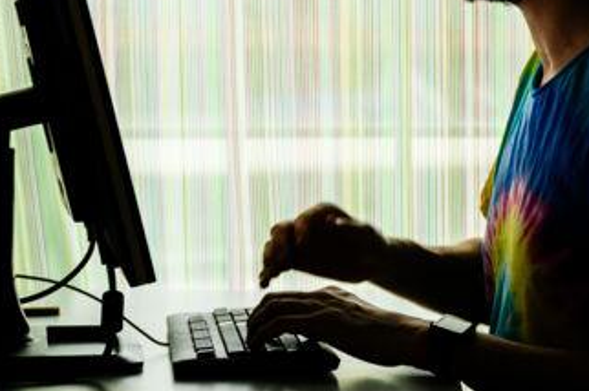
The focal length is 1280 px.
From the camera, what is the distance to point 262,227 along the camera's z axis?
3.06m

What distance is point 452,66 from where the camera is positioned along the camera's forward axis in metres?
3.00

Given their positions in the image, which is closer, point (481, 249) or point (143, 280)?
point (143, 280)

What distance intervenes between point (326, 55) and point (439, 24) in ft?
0.92

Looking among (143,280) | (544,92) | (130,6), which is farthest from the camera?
(130,6)

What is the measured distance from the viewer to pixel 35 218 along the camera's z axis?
9.89 ft

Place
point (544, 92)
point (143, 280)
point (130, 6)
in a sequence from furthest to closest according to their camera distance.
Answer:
point (130, 6)
point (544, 92)
point (143, 280)

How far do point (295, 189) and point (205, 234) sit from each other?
0.77ft

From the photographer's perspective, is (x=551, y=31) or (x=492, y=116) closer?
(x=551, y=31)

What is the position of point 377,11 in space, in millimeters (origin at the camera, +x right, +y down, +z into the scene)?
(196, -435, 3007)

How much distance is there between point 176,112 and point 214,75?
0.41 feet

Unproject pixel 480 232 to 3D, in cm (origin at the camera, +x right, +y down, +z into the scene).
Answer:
(44, 9, 304)

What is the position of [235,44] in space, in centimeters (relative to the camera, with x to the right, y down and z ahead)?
(-14, -36, 302)

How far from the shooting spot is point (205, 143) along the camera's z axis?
9.96 ft

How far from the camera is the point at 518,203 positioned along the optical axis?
1418 mm

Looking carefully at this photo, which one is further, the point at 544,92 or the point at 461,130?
the point at 461,130

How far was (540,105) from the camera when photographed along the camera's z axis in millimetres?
1453

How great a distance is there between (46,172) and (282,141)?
546mm

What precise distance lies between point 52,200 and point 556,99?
182cm

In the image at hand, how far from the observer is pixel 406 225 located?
3043 millimetres

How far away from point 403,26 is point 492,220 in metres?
1.55

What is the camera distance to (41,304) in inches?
77.0

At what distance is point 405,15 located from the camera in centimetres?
300
